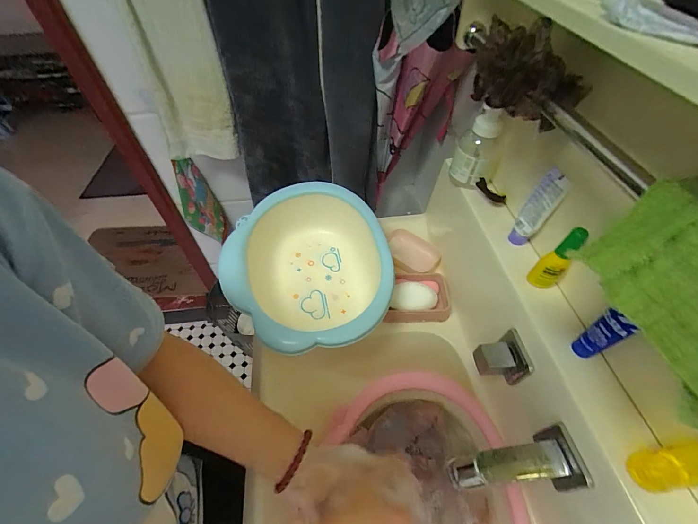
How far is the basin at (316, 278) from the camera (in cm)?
57.3
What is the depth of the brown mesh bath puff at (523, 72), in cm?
33.2
